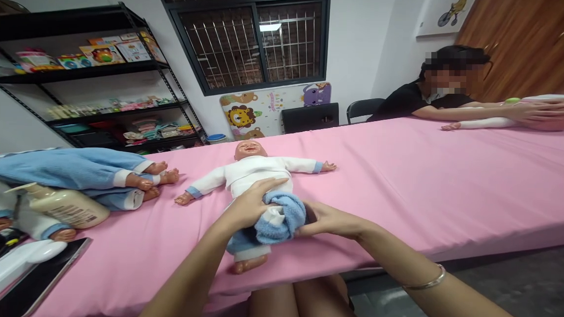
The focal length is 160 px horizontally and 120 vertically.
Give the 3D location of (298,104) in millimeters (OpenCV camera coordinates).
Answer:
(236, -1021, 2312)

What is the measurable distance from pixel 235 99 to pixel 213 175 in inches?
75.00

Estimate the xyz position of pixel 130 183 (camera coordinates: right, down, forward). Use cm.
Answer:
(-41.4, 9.0, 40.3)

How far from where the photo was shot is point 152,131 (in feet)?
6.778

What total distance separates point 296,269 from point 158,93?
8.715 feet

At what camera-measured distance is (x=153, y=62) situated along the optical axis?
1512 millimetres

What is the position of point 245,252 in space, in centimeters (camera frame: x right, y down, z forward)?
(-5.9, 20.1, 23.9)

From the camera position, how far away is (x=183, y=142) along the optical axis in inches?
84.00

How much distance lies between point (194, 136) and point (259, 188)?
2156 millimetres

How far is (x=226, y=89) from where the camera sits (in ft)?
6.491

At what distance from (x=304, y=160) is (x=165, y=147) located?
2.467 m

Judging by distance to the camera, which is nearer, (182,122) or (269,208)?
(269,208)

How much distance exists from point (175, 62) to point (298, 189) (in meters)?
2.482

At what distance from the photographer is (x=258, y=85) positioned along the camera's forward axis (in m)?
2.023

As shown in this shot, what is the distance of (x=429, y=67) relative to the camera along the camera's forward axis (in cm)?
93.6

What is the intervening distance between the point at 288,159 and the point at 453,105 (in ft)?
4.044

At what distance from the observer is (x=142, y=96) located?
1905 mm

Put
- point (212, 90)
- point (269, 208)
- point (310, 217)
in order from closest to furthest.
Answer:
1. point (269, 208)
2. point (310, 217)
3. point (212, 90)

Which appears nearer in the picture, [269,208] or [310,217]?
[269,208]

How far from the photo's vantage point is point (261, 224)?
214 millimetres

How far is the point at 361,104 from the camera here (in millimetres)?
1448

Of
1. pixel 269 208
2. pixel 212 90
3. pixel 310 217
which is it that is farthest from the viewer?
pixel 212 90
